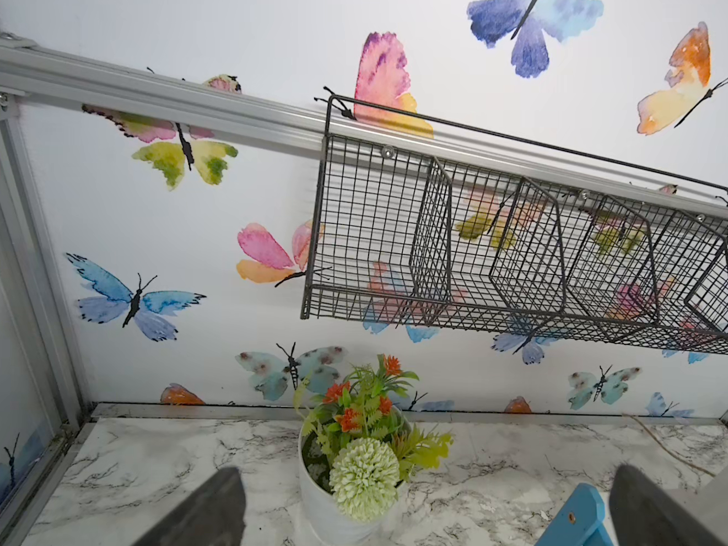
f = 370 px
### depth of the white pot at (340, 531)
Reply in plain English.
Maybe 39.5 centimeters.

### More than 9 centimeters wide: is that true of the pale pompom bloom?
No.

